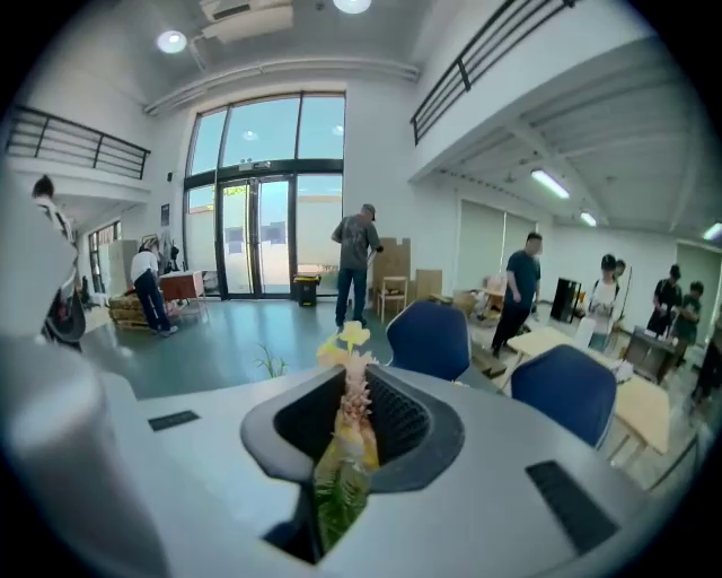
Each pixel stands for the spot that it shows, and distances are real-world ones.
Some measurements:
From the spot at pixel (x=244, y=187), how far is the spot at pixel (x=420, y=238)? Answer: Around 12.0 feet, point to point.
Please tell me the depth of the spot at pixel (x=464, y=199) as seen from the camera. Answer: That's 10.1 feet.
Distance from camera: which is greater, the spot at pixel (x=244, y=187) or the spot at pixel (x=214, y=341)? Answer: The spot at pixel (x=244, y=187) is more distant.
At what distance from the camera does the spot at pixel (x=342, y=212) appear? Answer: 10.3 feet or so.
